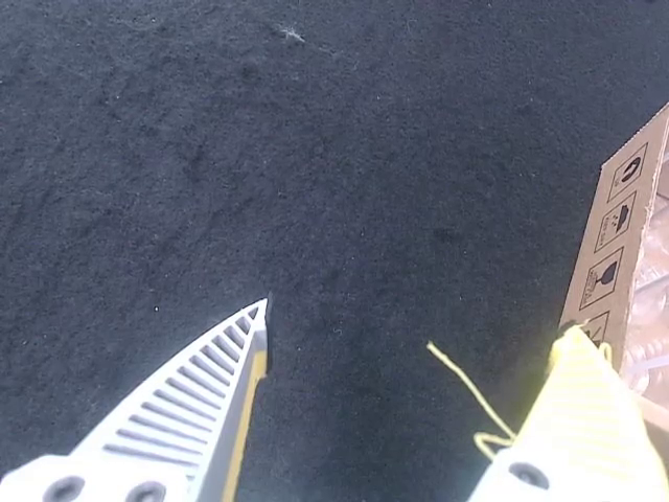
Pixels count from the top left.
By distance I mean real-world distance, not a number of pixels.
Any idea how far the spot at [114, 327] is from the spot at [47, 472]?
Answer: About 12.1 cm.
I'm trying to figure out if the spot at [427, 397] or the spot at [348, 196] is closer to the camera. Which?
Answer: The spot at [427, 397].
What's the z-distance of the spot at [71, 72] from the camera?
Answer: About 23.5 cm.
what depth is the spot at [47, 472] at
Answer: About 7.3 cm.
